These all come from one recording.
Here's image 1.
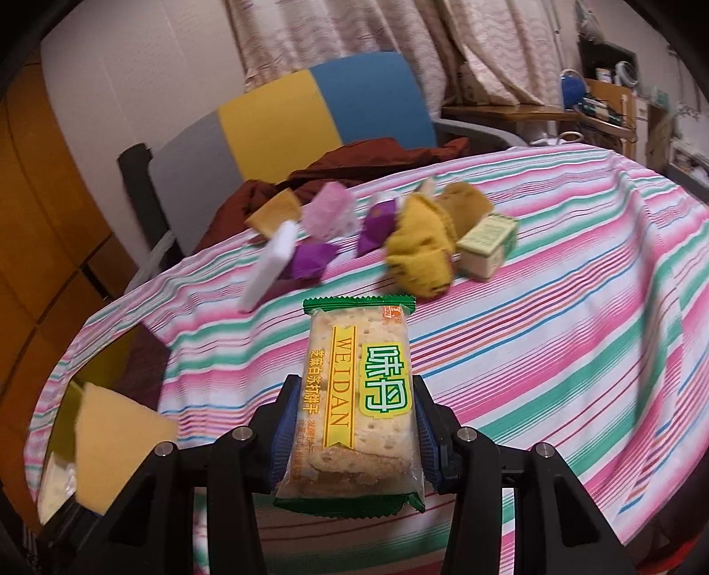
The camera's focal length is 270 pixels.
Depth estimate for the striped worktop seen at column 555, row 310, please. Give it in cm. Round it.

17 centimetres

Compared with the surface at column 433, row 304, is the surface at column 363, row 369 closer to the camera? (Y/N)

Y

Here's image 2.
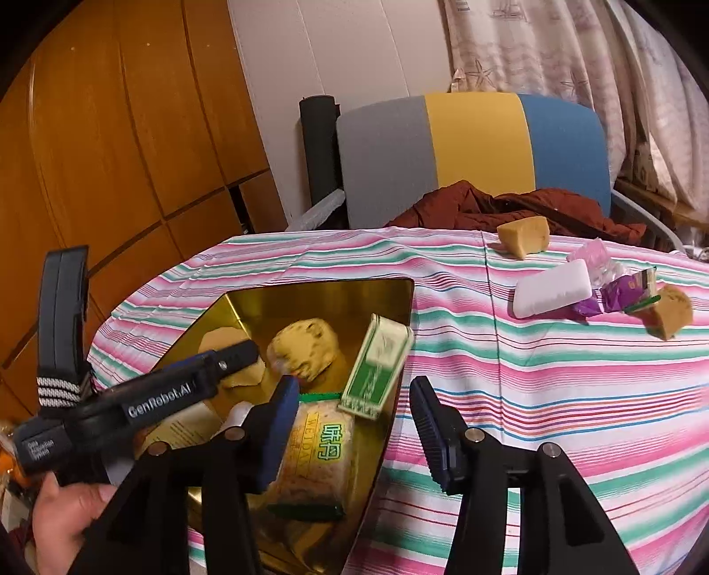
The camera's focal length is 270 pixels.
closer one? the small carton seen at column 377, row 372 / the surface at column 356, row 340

the small carton seen at column 377, row 372

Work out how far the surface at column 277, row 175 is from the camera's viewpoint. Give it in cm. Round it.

138 centimetres

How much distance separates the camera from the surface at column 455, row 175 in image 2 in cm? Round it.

86 centimetres

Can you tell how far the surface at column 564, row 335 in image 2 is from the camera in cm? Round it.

22 centimetres

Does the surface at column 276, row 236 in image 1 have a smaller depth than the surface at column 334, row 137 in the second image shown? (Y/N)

Y

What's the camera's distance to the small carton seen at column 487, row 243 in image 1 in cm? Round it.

20 centimetres

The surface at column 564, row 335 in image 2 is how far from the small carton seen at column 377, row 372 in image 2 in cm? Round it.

21 centimetres

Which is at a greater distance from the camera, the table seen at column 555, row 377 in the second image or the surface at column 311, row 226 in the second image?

the surface at column 311, row 226 in the second image

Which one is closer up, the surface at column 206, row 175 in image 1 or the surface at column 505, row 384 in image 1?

the surface at column 505, row 384 in image 1

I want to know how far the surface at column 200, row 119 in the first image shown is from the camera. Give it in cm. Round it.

75 centimetres

